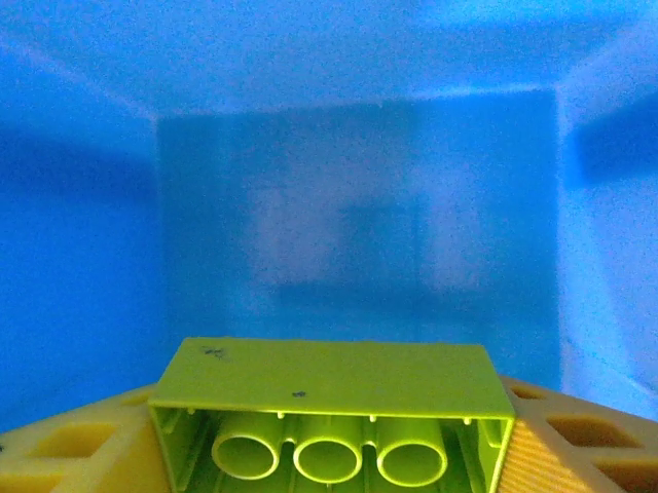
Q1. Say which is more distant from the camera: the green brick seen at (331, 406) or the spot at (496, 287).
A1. the spot at (496, 287)

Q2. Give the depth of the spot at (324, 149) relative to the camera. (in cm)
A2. The depth is 13.1 centimeters.

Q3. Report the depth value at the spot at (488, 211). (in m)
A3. Estimated at 0.126 meters.

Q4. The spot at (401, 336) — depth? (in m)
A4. Somewhere near 0.132 meters.

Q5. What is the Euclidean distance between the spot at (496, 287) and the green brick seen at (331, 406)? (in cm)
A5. Looks like 7.9 centimeters.

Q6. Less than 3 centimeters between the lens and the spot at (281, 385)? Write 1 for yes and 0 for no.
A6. 0

